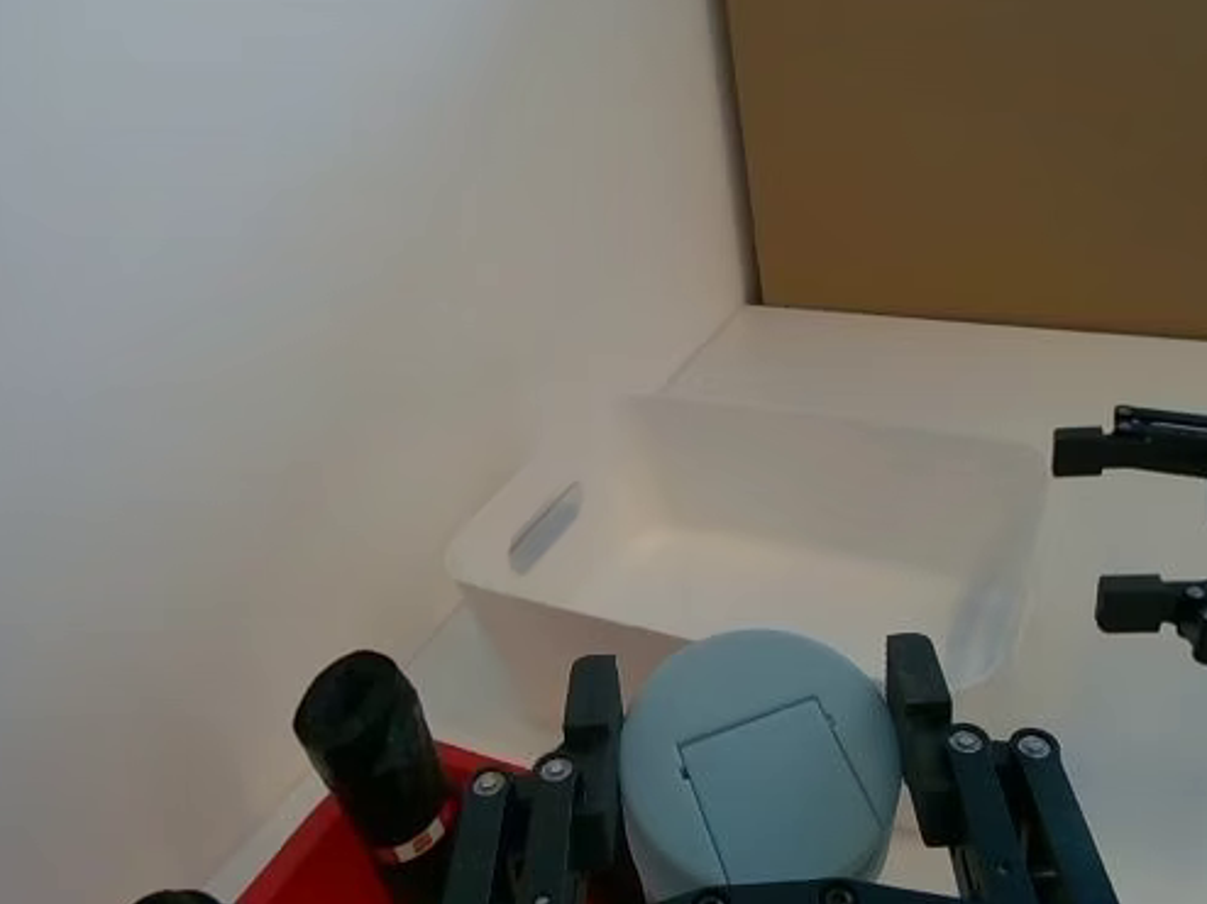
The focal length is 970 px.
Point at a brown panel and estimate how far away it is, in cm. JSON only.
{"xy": [1105, 62], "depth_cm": 78.0}
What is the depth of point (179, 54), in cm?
44.3
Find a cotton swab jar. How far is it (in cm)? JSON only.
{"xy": [753, 790], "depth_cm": 16.2}
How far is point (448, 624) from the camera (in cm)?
64.3
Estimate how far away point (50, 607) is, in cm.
41.0
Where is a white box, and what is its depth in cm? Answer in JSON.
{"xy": [739, 528], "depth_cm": 65.6}
